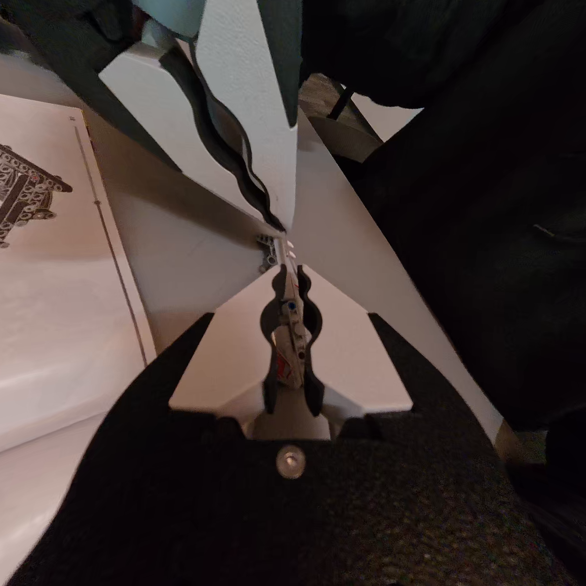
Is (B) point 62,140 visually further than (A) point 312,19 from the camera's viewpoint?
No

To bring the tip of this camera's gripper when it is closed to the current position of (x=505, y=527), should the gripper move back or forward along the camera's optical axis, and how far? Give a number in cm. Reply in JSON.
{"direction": "back", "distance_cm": 10.8}

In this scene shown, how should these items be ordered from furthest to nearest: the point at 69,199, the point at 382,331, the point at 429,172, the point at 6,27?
the point at 429,172 → the point at 6,27 → the point at 69,199 → the point at 382,331

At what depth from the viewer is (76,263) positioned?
0.122m

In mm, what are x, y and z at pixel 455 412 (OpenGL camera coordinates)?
(42, -31, -63)

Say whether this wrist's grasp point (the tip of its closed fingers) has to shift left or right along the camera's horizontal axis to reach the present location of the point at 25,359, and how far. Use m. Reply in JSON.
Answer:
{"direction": "left", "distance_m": 0.102}

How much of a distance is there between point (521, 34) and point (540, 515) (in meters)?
0.351

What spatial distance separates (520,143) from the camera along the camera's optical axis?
0.203m

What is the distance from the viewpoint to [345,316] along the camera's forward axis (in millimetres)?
96

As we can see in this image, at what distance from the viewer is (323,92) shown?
229.8 centimetres

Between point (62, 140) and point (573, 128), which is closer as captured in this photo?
point (62, 140)

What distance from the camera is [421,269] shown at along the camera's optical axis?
0.274m

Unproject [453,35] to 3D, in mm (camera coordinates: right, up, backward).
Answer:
(142, 228, -217)

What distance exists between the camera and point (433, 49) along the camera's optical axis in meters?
0.223

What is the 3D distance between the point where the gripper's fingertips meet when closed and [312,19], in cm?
19.8

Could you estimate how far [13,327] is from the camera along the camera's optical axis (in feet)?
0.315

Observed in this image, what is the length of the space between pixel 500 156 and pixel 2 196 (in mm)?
344

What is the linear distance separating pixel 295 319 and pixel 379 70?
0.251 metres

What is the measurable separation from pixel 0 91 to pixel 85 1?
137 mm

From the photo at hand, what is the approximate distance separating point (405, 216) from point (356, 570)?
296mm

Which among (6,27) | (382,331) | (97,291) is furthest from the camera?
(6,27)

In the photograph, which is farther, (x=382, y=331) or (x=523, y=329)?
(x=523, y=329)

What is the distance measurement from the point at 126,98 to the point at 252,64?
0.167 ft

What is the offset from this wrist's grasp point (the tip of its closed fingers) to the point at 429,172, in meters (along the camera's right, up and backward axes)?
(0.143, 0.111, -0.103)

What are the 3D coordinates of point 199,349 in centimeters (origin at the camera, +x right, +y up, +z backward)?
(-3.1, -1.9, -8.1)

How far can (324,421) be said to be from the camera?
0.525ft

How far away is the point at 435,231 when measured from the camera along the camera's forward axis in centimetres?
25.6
